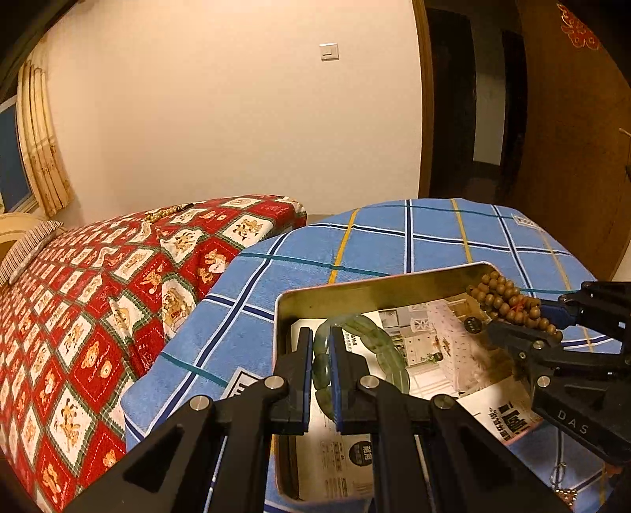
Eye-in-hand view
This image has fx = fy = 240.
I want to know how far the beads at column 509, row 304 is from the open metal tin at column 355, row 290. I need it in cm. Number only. 11.9
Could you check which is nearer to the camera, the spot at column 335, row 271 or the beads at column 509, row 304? beads at column 509, row 304
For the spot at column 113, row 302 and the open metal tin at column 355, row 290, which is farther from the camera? spot at column 113, row 302
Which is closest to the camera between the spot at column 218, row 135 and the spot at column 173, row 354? spot at column 173, row 354
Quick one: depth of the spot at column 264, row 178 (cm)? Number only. 131.4
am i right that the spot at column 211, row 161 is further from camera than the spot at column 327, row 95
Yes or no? Yes
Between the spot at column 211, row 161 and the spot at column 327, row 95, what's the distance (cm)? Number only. 78.5
